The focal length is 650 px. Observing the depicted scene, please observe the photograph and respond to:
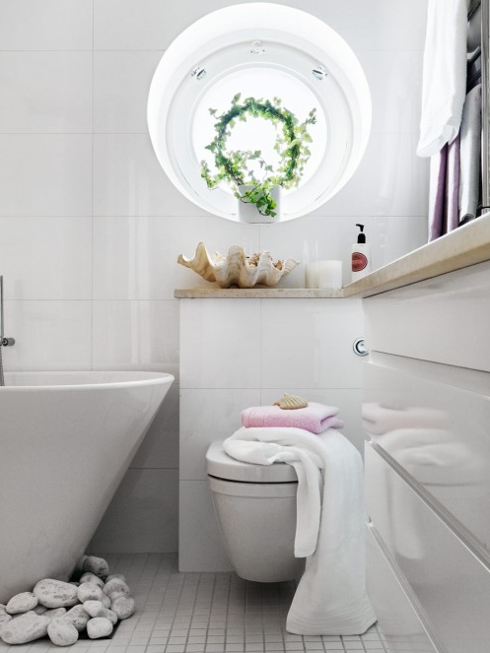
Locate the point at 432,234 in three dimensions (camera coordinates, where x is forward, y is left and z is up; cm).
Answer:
(211, -62, 30)

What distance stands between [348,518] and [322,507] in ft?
0.26

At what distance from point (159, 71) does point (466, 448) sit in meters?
2.13

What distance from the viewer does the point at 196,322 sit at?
7.24 feet

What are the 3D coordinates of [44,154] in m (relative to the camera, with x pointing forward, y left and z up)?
(2.41, 0.75, 0.64)

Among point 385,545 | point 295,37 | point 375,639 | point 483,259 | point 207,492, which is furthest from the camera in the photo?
point 295,37

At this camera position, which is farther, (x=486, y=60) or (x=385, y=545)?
(x=486, y=60)

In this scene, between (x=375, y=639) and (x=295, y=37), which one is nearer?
(x=375, y=639)

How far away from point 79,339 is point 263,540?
3.51 ft

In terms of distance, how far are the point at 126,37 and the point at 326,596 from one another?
2025 millimetres

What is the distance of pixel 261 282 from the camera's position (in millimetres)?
2255

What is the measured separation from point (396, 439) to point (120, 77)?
1887 millimetres

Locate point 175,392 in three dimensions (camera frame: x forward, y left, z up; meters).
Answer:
(2.40, 0.26, -0.24)

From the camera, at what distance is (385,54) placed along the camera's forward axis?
2383mm

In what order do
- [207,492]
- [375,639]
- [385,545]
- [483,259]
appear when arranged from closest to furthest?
[483,259] → [385,545] → [375,639] → [207,492]

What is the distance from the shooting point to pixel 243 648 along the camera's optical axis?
1.62 metres

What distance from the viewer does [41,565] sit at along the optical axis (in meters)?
1.80

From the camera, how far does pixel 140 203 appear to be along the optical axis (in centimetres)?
239

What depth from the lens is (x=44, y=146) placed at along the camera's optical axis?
241cm

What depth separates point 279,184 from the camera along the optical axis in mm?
2473

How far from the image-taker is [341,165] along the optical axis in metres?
2.64

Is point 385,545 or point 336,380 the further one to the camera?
point 336,380

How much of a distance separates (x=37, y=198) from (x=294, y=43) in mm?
1212
